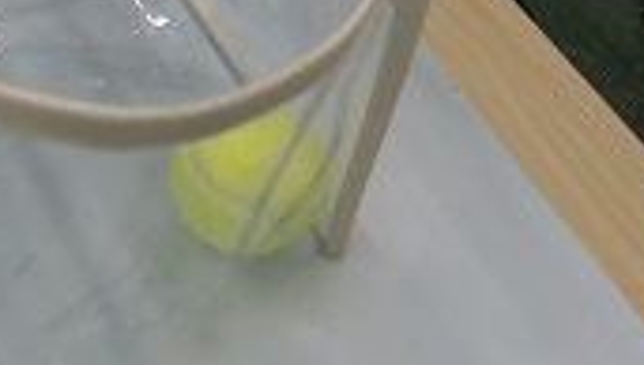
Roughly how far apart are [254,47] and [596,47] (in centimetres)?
119.0

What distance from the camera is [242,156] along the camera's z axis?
32.7cm

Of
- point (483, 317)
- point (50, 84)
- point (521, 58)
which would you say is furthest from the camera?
point (521, 58)

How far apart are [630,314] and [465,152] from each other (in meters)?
0.114

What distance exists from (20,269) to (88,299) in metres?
0.034

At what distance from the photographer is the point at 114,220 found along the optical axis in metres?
0.377

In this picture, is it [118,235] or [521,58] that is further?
[521,58]

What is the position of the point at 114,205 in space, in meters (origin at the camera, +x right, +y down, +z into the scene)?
(-0.099, 0.011, 0.382)

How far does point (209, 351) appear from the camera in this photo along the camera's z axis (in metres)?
0.348

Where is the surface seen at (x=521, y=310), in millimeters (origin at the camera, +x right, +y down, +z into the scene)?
(92, 61, 392)

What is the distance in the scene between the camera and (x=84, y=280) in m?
0.356

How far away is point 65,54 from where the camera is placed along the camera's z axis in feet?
1.413

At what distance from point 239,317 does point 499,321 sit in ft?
0.396

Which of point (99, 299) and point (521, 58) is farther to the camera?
point (521, 58)

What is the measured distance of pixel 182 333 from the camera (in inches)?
13.80

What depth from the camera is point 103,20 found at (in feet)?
1.477

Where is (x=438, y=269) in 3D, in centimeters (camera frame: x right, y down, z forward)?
(5.5, 4.2, 39.7)

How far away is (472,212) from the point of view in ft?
1.382

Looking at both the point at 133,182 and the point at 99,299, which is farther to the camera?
the point at 133,182

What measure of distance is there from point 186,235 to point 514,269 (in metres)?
0.158

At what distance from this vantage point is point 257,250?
1.130 ft

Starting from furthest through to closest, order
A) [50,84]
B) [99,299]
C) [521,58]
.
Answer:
1. [521,58]
2. [50,84]
3. [99,299]
